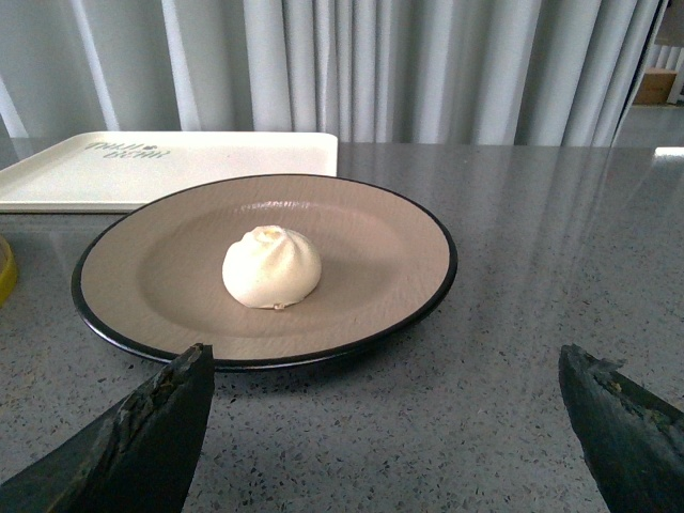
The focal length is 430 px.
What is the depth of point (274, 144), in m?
0.62
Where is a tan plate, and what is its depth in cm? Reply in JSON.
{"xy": [385, 236], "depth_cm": 30.1}
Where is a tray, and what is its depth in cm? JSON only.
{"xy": [129, 172], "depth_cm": 52.4}
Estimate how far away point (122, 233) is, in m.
0.28
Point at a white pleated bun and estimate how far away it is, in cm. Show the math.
Location: (273, 268)
Edges: (222, 267), (321, 267)
Size in the image = 321 - 222 = 99 px
Physical size: about 5.7 cm
Depth = focal length * physical size / size in the image = 430 * 5.7 / 99 = 24.8 cm
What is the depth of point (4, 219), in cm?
41.0
